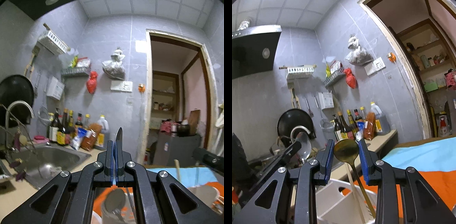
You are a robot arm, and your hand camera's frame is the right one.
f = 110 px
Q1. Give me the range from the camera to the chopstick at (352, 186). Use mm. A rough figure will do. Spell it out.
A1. One hundred twenty millimetres.

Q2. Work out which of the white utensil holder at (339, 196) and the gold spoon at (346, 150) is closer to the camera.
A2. The gold spoon.

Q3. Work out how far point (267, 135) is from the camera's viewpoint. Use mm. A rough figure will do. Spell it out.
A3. Six hundred thirty-seven millimetres.

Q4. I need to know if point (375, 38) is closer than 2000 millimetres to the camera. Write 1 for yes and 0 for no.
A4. 1

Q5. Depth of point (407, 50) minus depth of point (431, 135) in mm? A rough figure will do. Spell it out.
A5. Eight hundred sixty-two millimetres.

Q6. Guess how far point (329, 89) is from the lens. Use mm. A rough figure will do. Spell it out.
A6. One thousand one hundred six millimetres.

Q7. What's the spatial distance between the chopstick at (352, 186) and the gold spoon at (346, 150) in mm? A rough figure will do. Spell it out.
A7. Sixty-three millimetres.

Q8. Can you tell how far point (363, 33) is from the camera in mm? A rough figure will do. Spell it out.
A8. Seven hundred fourteen millimetres.

